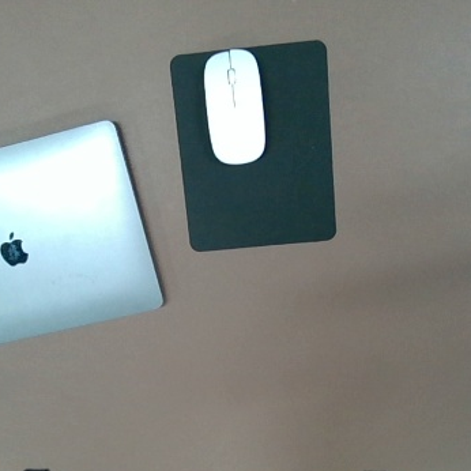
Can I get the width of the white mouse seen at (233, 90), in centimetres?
5.6 cm.
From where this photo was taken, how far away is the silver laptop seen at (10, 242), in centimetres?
59.8 cm.
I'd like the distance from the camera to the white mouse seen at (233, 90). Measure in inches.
21.2 in.
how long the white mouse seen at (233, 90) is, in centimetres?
11.2 cm.
